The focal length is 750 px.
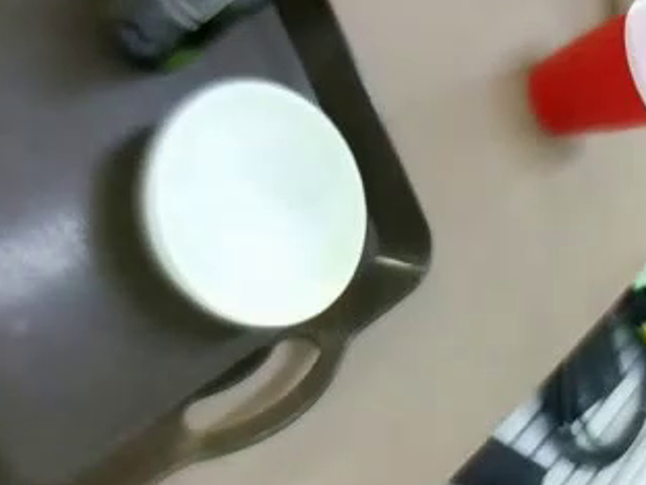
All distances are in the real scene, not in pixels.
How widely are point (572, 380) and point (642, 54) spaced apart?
0.399 metres

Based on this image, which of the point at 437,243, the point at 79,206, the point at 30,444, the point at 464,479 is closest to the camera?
the point at 30,444

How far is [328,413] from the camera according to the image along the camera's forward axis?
1.360 ft

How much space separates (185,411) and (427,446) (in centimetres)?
16.9

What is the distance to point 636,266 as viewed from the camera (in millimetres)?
629

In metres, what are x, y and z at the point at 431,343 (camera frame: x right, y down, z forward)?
(0.068, 0.064, 0.469)

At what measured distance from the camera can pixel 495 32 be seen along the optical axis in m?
0.549

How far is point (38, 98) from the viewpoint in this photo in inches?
13.16

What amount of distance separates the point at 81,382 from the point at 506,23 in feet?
1.353

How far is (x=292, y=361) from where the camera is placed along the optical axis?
40.0cm

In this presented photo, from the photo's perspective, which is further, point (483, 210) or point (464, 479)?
point (464, 479)

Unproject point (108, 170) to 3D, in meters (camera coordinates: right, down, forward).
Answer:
(-0.104, -0.034, 0.352)

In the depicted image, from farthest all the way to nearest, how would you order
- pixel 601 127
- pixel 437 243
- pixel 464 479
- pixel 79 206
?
pixel 464 479
pixel 601 127
pixel 437 243
pixel 79 206

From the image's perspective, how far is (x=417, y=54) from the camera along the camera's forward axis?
0.494 metres

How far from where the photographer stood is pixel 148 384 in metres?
0.352

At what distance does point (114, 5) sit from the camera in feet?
1.185

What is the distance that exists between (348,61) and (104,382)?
0.719 feet

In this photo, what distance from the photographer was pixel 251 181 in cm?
34.2

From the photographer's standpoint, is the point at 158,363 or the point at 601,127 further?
the point at 601,127

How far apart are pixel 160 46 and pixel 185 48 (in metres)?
0.012

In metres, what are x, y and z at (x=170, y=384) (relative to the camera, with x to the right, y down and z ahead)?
(-0.075, 0.069, 0.358)

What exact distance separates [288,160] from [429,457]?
21.7 cm

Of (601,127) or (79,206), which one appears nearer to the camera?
(79,206)
